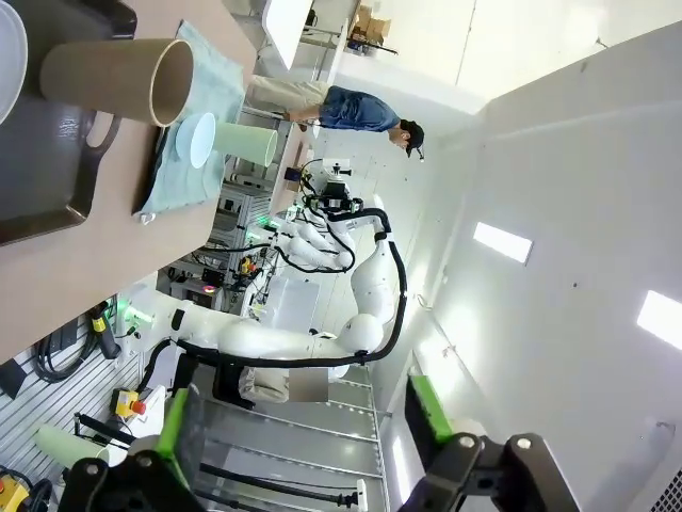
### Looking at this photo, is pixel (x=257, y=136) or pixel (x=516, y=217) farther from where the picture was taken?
Pixel (x=516, y=217)

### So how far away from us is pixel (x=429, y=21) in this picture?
Around 11.2 ft

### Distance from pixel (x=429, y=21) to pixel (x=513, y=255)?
Around 8.4 ft

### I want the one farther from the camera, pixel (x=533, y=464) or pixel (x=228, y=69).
Pixel (x=228, y=69)

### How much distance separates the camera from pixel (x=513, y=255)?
Around 9.6 ft

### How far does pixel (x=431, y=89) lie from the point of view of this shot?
Around 12.3 ft

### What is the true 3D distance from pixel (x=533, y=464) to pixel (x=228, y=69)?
Around 3.2 ft

